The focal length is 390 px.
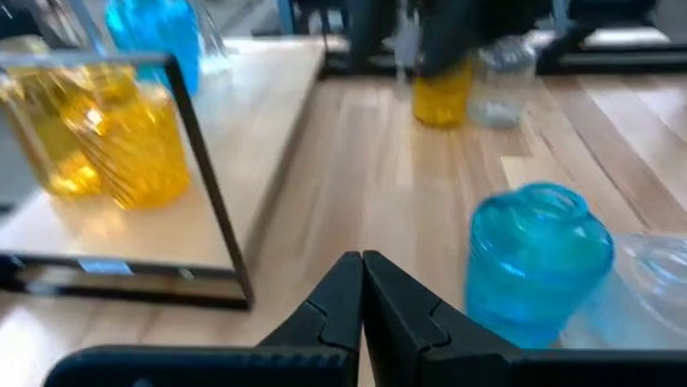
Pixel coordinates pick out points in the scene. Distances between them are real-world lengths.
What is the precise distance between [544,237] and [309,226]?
0.193 m

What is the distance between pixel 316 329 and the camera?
62 millimetres

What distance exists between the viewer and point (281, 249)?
0.317m

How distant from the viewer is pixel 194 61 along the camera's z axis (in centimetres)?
45.1

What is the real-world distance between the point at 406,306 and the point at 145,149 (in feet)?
0.860

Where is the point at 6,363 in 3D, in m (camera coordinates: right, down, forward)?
(-0.223, 0.113, 0.246)

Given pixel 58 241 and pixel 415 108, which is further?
pixel 415 108

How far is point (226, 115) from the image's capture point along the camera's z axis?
0.411m

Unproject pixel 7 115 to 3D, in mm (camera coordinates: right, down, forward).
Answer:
(-243, -57, 273)

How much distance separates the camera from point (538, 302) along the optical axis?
0.669 feet

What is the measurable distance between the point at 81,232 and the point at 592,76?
618 millimetres

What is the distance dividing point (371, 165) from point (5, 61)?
0.299 meters

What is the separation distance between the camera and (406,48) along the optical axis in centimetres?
56.8

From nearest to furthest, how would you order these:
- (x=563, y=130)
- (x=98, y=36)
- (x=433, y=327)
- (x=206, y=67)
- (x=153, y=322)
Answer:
1. (x=433, y=327)
2. (x=153, y=322)
3. (x=98, y=36)
4. (x=563, y=130)
5. (x=206, y=67)

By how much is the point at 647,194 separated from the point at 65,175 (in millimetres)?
491

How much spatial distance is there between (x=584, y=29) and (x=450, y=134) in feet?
0.823

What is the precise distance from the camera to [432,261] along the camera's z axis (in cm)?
30.1

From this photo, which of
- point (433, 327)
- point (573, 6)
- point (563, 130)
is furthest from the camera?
point (563, 130)

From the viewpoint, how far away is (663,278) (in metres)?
0.203

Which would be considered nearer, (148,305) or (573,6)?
(573,6)

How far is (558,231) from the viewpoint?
195 millimetres

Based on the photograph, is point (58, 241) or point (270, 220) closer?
point (58, 241)

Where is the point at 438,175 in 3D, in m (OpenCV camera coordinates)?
(0.092, -0.017, 0.386)
